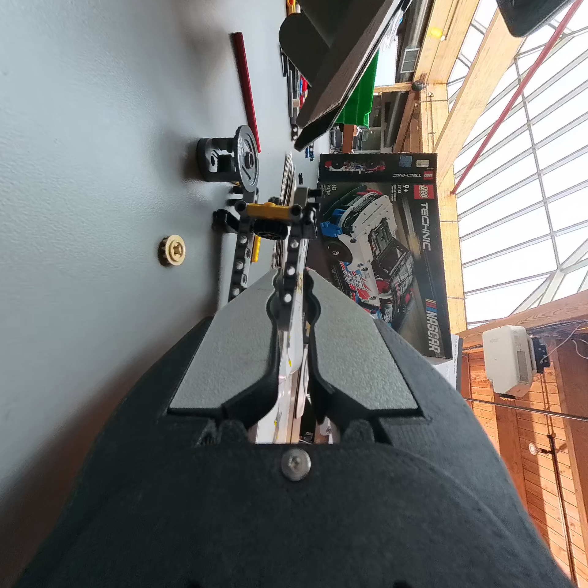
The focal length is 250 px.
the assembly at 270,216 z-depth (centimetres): 14.3
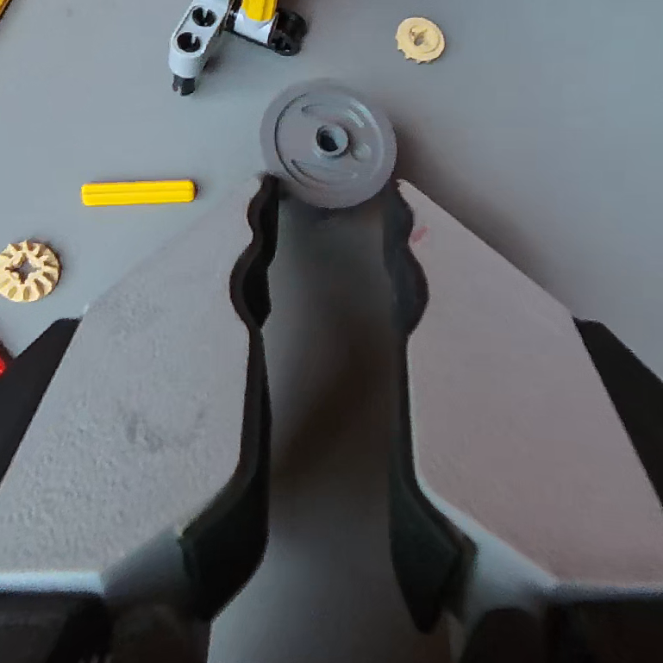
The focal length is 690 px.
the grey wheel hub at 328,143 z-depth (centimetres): 14.3
